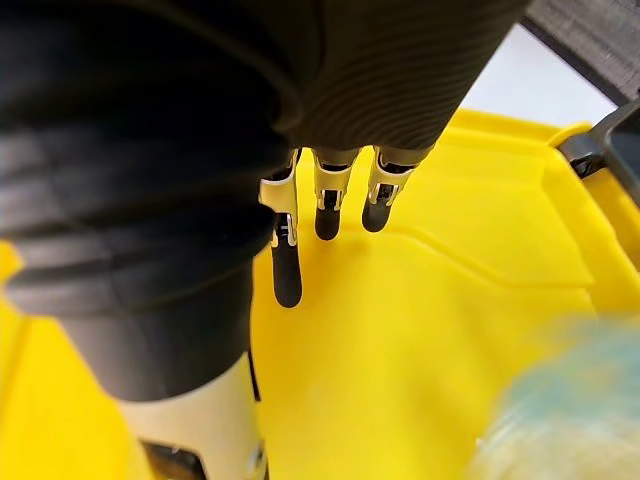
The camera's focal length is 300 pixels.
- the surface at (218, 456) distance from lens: 65 mm
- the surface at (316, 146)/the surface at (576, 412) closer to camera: the surface at (316, 146)
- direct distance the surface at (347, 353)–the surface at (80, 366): 142 mm
